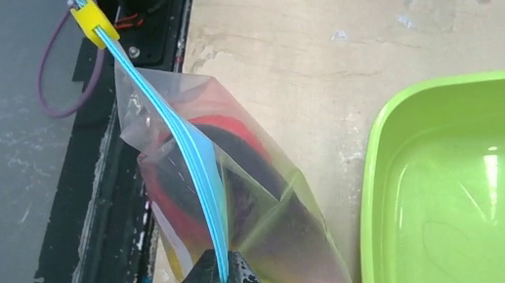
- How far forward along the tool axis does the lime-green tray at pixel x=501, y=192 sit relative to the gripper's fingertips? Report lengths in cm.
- 15.7 cm
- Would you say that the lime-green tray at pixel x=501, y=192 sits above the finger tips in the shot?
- yes
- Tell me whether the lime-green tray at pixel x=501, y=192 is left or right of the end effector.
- right
